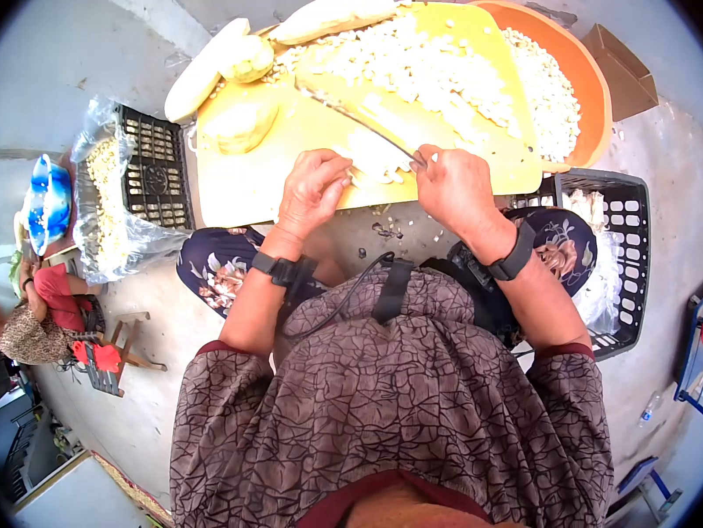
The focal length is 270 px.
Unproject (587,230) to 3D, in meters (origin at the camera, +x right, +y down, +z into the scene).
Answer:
(0.305, -0.046, 0.247)

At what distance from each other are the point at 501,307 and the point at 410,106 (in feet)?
1.078

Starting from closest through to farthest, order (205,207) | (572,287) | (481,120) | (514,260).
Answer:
(514,260), (572,287), (481,120), (205,207)

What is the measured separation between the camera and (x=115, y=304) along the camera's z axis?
92.2cm

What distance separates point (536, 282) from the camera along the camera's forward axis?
0.229 meters

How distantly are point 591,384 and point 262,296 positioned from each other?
39.1 cm

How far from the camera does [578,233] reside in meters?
0.240

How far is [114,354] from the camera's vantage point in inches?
25.12

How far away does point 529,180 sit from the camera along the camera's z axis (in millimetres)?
362

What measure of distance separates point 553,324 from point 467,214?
0.157 m

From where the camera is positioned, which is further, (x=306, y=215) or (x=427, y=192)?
(x=306, y=215)

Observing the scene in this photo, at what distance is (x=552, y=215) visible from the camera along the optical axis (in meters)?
0.279

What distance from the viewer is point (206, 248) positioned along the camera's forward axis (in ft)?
1.167

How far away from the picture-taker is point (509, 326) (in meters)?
0.324

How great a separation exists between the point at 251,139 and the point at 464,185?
0.330m

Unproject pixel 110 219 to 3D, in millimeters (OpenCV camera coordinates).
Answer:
(-855, -164, 663)

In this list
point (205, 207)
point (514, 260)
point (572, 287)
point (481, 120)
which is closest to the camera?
point (514, 260)

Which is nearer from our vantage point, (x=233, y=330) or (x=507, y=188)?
(x=233, y=330)

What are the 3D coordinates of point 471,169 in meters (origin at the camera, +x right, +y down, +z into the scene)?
(0.116, -0.092, 0.232)

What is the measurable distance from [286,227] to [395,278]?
0.558ft

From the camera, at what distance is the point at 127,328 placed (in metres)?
0.903

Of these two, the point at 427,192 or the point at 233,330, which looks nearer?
the point at 427,192

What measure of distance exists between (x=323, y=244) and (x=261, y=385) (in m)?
0.488
